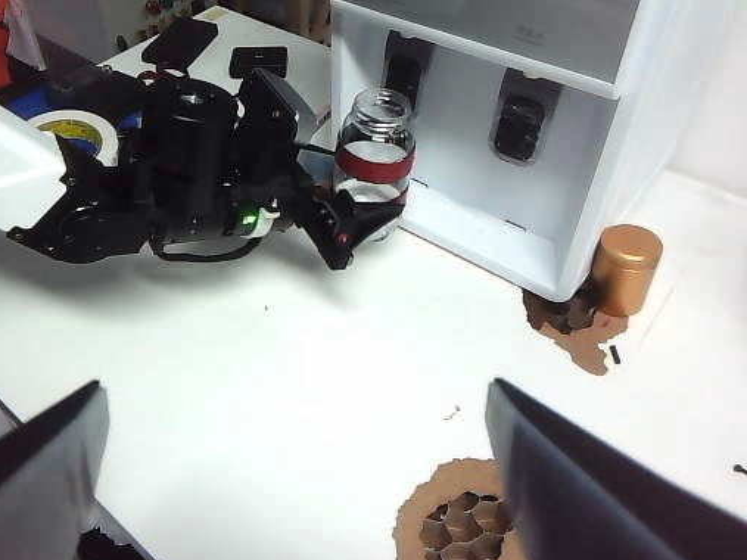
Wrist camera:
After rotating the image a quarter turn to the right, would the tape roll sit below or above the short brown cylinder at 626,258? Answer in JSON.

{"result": "above"}

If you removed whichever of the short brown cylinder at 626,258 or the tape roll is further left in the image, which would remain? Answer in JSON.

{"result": "the short brown cylinder"}

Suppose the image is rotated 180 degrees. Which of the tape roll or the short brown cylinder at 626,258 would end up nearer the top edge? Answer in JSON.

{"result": "the short brown cylinder"}

